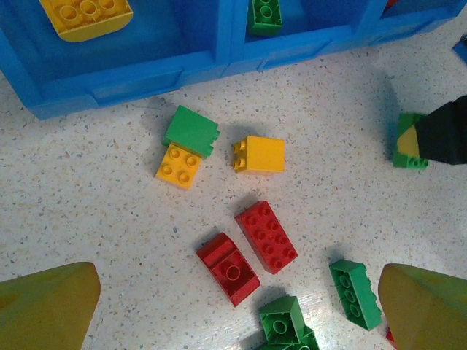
To carry the green brick seen at (x=281, y=316) over to the green lego seen at (x=357, y=298), should the arm head toward the left side of the frame?
No.
Always grabbing the leftmost remaining item in view, which of the green lego seen at (x=357, y=298) or the green brick seen at (x=281, y=316) gets picked second?
The green lego.
